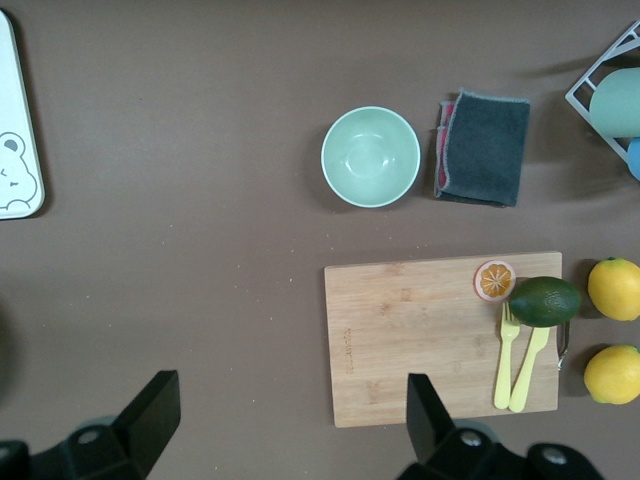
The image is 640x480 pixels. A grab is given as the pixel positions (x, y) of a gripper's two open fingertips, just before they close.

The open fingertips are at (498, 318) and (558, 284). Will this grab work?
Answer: No

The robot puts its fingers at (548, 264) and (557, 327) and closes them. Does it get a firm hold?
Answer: Yes

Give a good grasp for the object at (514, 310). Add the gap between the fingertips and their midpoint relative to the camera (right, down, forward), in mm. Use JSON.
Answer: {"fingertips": [[531, 332], [550, 268]], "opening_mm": 88, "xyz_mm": [287, 78, 505]}

